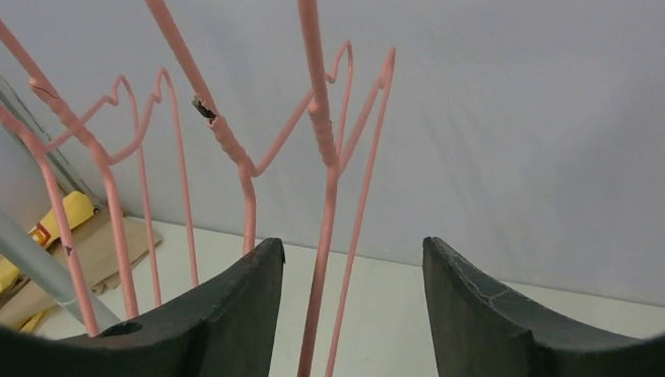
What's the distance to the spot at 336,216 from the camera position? Approximately 63.8 cm.
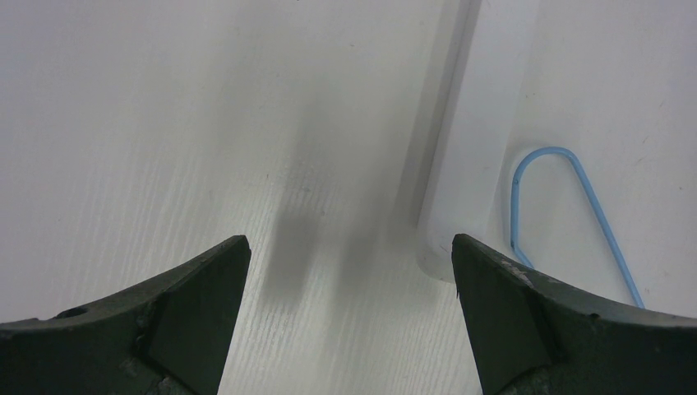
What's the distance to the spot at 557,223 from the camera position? Approximately 18.7 cm.
